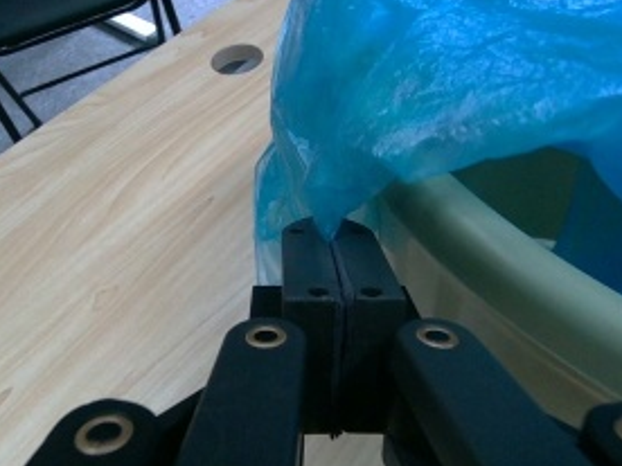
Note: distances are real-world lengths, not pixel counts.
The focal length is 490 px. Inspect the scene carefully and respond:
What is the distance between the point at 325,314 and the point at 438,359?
0.064 feet

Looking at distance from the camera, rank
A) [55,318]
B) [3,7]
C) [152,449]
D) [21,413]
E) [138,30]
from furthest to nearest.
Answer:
[138,30] → [3,7] → [55,318] → [21,413] → [152,449]

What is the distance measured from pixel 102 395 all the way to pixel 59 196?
6.77 inches

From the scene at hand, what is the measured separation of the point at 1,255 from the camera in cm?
33.2

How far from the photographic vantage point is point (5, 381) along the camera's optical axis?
0.274 m

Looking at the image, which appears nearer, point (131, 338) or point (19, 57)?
point (131, 338)

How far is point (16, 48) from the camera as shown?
0.917 m

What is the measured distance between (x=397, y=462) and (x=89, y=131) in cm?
41.1

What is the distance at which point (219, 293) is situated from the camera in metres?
0.303

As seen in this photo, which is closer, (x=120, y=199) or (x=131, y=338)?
(x=131, y=338)

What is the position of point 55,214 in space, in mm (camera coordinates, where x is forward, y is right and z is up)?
(353, -191, 13)

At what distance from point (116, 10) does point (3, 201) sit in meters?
0.754

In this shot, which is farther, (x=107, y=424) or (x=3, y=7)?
(x=3, y=7)

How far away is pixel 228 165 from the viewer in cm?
37.2

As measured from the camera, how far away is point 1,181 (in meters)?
0.379

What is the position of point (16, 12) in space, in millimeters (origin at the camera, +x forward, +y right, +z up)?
(927, -577, 434)

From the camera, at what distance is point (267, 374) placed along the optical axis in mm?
64

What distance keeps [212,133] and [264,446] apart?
36.8 cm

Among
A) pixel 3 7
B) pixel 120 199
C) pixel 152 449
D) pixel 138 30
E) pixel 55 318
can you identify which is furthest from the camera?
pixel 138 30

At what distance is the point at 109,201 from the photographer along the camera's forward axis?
35.7cm

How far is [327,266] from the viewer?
91 mm

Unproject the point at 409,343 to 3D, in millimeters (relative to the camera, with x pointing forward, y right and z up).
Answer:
(73, 14, -16)
